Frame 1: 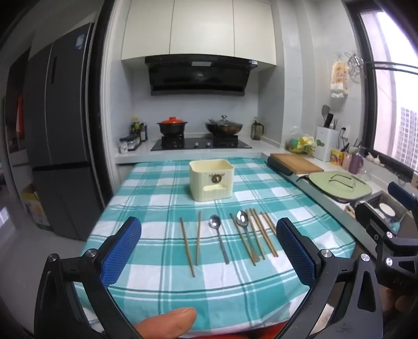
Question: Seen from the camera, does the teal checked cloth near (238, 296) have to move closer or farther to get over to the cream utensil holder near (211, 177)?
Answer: Farther.

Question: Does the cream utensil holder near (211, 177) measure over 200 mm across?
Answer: No.

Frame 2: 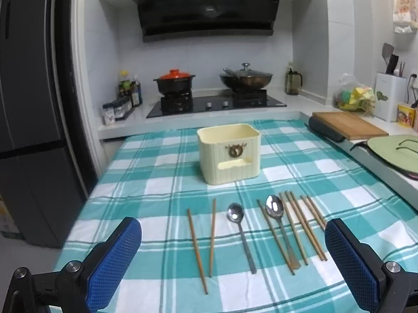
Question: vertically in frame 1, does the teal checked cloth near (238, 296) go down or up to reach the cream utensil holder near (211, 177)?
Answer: Up.

